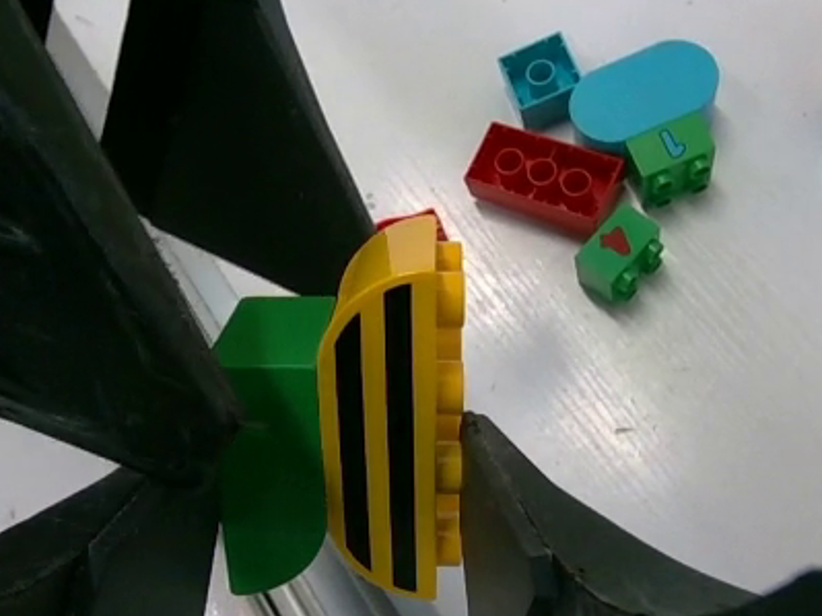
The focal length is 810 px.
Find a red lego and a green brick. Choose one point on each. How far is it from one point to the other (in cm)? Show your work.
Red lego: pixel (561, 184), depth: about 35.0 cm
Green brick: pixel (625, 250), depth: about 32.5 cm
Difference across the image: about 3.7 cm
Depth difference = 35.0 - 32.5 = 2.5 cm
Distance = sqrt(difference across the image^2 + depth difference^2) = sqrt(3.7^2 + 2.5^2) = 4.5 cm
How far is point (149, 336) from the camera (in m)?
0.10
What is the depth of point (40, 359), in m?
0.10
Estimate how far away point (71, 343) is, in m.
0.10
